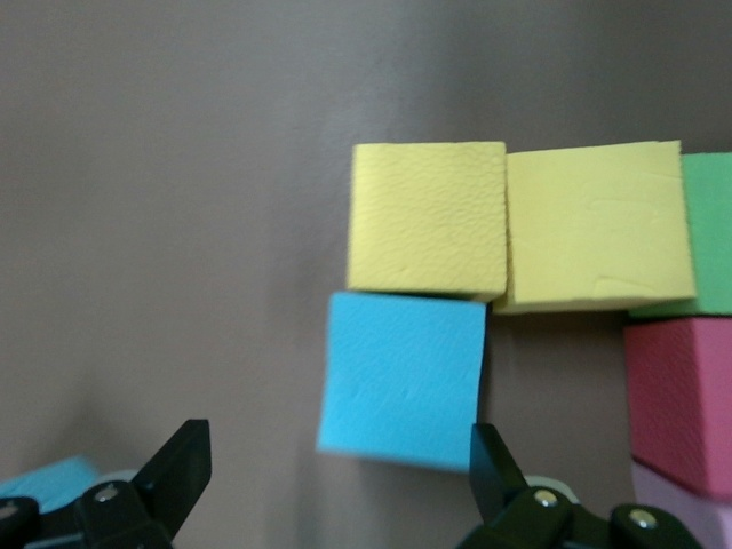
Suppose the image is rotated so its right edge becomes the top edge. Would the pink block at (677, 359) be above or below the sky blue block at (405, 355)?
A: below
B: above

B: above

Going straight to the sky blue block at (405, 355) from the pink block at (677, 359), does the wrist move toward the image's right or left side?
A: left
B: right

A: left

